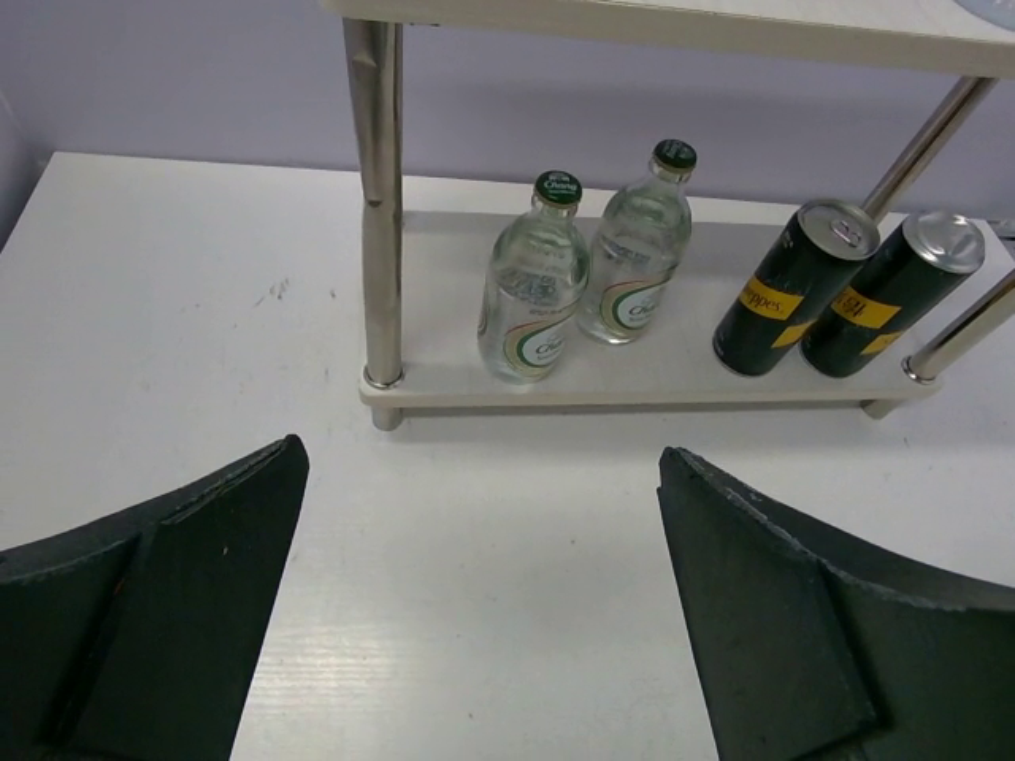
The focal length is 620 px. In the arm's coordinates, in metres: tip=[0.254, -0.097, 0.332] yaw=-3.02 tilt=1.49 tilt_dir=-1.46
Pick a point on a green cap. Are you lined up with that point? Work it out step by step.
Green cap: at (559, 189)
Where the gripper would land if lowered straight down: (418, 683)
Offset right in the image ≈ 0.048 m
Offset up in the image ≈ 0.219 m
Image right, in the arm's axes = (cos(yaw), sin(yaw)) = (cos(-3.02), sin(-3.02)) = (-0.993, -0.121)
Image up, in the arm's axes = (-sin(yaw), cos(yaw)) = (0.121, -0.993)
Move = offset right × image right + offset up × image up = 0.048 × (-0.993, -0.121) + 0.219 × (0.121, -0.993) = (-0.021, -0.223) m
Target = tip + move = (0.254, -0.097) + (-0.021, -0.223) = (0.233, -0.320) m
Distance to move = √((-0.021)² + (-0.223)²) = 0.224 m
Lined up (within 0.02 m)? 0.224 ≥ 0.02, so no
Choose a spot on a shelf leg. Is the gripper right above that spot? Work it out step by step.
Shelf leg: at (371, 43)
Where the gripper would land if lowered straight down: (418, 683)
Offset right in the image ≈ -0.050 m
Offset up in the image ≈ 0.182 m
Image right, in the arm's axes = (cos(yaw), sin(yaw)) = (cos(-3.02), sin(-3.02)) = (-0.993, -0.121)
Image up, in the arm's axes = (-sin(yaw), cos(yaw)) = (0.121, -0.993)
Move = offset right × image right + offset up × image up = -0.050 × (-0.993, -0.121) + 0.182 × (0.121, -0.993) = (0.072, -0.175) m
Target = tip + move = (0.254, -0.097) + (0.072, -0.175) = (0.326, -0.272) m
Distance to move = √(0.072² + (-0.175)²) = 0.189 m
Lined up (within 0.02 m)? 0.189 ≥ 0.02, so no
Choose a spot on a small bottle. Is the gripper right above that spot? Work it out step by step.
Small bottle: at (536, 273)
Where the gripper would land if lowered straight down: (418, 683)
Offset right in the image ≈ 0.045 m
Offset up in the image ≈ 0.200 m
Image right, in the arm's axes = (cos(yaw), sin(yaw)) = (cos(-3.02), sin(-3.02)) = (-0.993, -0.121)
Image up, in the arm's axes = (-sin(yaw), cos(yaw)) = (0.121, -0.993)
Move = offset right × image right + offset up × image up = 0.045 × (-0.993, -0.121) + 0.200 × (0.121, -0.993) = (-0.020, -0.204) m
Target = tip + move = (0.254, -0.097) + (-0.020, -0.204) = (0.234, -0.301) m
Distance to move = √((-0.020)² + (-0.204)²) = 0.205 m
Lined up (within 0.02 m)? 0.205 ≥ 0.02, so no
